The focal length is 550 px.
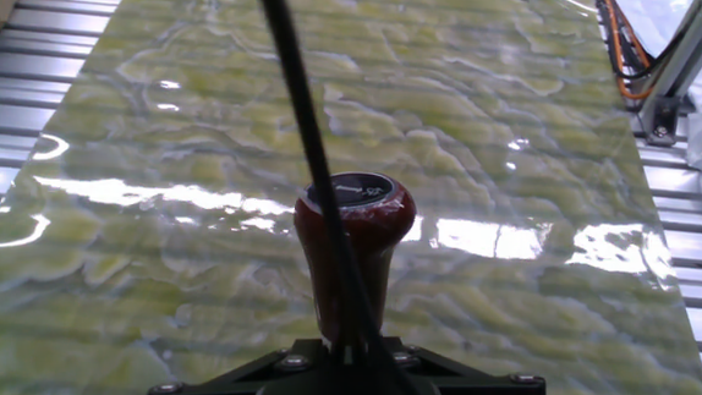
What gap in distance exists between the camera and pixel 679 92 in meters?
0.57

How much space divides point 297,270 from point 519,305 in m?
0.19

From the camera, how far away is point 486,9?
2.361 feet

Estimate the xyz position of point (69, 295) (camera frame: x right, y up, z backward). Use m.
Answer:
(-0.225, -0.078, -0.446)

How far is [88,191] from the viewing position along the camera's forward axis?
508 mm

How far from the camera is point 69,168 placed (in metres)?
0.52

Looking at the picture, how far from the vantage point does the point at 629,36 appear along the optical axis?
68.3cm

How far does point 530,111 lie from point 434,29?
0.17 metres

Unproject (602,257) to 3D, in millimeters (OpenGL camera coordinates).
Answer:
(224, -53, -494)

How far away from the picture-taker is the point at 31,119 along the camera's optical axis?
0.56 m

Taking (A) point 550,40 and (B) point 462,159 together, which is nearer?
(B) point 462,159

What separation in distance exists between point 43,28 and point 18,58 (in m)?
0.05

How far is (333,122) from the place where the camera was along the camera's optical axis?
579 millimetres

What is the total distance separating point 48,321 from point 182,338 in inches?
4.13

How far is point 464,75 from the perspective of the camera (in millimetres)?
638

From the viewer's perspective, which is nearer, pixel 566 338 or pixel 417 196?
pixel 566 338

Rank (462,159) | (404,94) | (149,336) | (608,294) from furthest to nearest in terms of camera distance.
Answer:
(404,94)
(462,159)
(608,294)
(149,336)

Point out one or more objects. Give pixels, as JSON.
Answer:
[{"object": "knob", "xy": [354, 231]}, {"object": "thin black cable", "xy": [299, 110]}]
